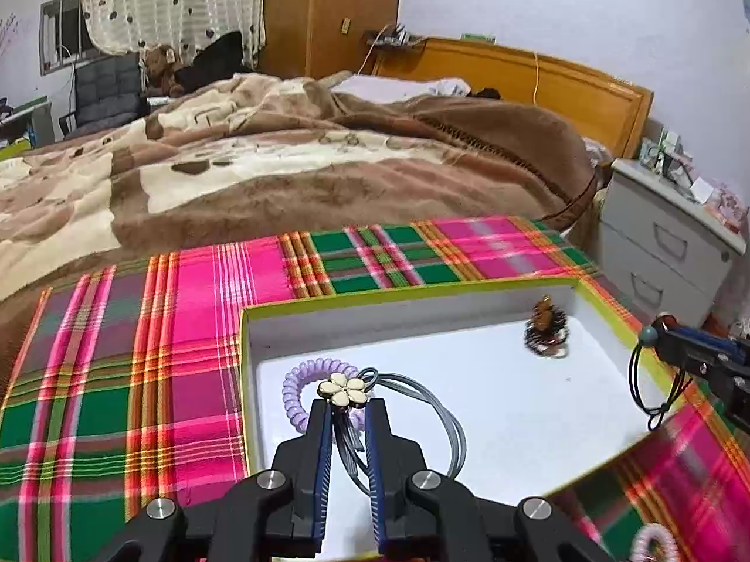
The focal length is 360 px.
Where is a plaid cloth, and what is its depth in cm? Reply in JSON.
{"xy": [121, 407], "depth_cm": 18.5}
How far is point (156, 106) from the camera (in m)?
1.573
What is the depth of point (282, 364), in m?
0.224
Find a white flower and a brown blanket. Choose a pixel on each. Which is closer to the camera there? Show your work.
White flower: pixel (343, 391), depth: about 12.0 cm
Brown blanket: pixel (252, 156), depth: about 67.9 cm
Depths: 12.0 < 67.9
Closer to the camera: white flower
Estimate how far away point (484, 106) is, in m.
0.792
